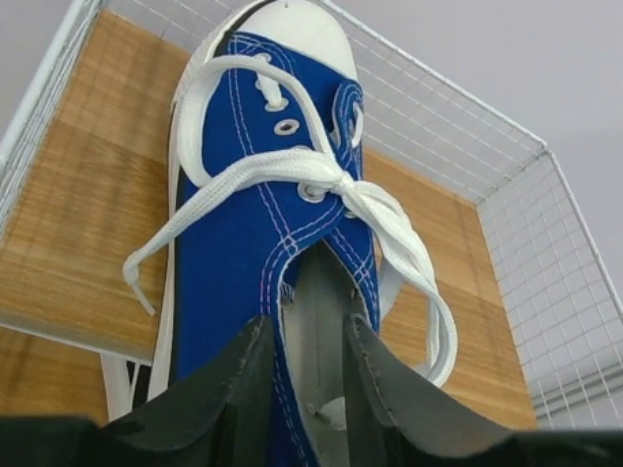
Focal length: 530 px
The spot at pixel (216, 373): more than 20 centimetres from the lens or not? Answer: Nope
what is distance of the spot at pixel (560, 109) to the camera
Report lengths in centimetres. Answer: Maybe 45.2 centimetres.
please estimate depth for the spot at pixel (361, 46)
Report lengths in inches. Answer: Maybe 13.2 inches.
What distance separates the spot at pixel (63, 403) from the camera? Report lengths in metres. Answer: Maybe 0.320 metres.
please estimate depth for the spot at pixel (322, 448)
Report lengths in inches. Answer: It's roughly 5.2 inches from the lens.
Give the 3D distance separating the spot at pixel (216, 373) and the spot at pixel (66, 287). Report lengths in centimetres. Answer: That's roughly 11.3 centimetres.
